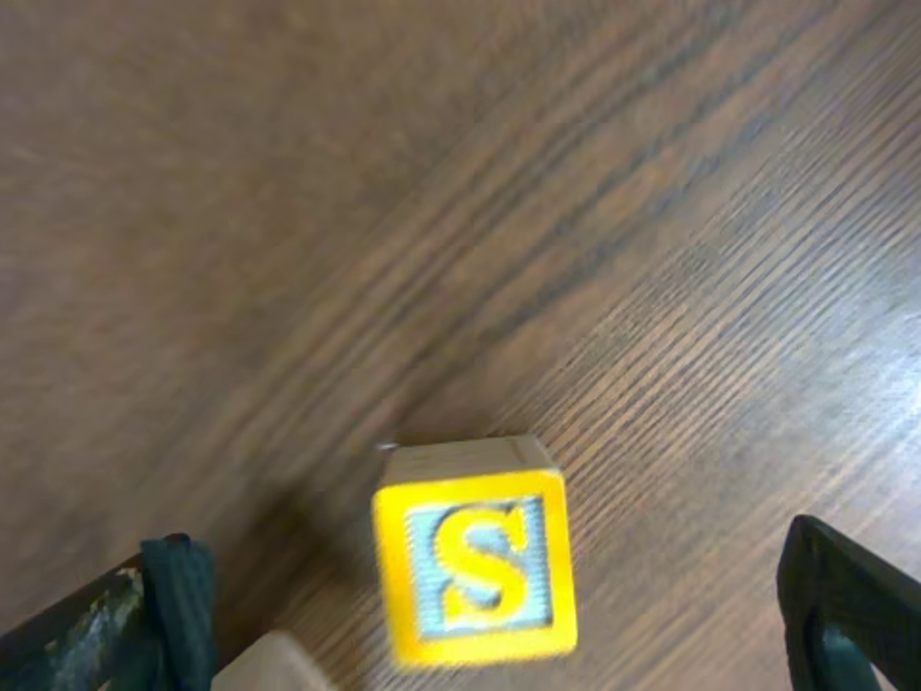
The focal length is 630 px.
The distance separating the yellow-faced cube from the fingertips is 0.9 centimetres.
